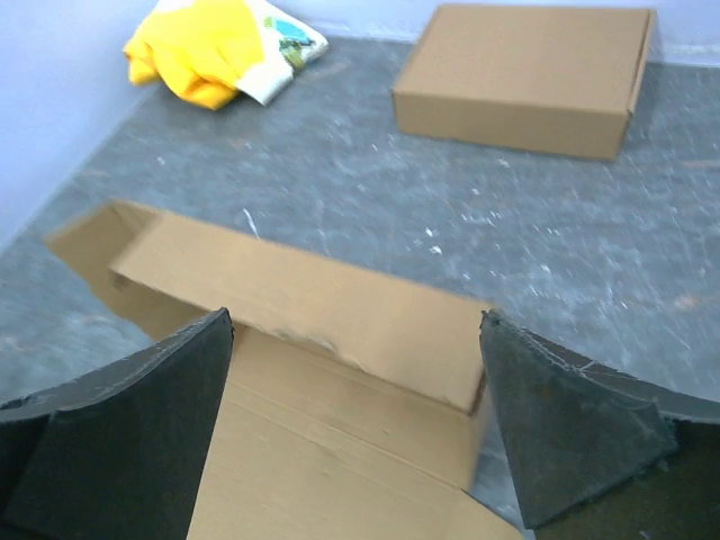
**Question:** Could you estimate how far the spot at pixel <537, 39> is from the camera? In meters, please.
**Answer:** 0.517 m.

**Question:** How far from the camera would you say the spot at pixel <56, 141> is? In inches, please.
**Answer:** 28.7 in.

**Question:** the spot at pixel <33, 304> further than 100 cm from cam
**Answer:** No.

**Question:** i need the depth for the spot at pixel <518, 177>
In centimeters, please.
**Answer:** 49.9 cm.

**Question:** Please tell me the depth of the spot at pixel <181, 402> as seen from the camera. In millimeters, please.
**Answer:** 108 mm.

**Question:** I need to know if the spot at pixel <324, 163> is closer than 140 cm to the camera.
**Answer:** Yes.

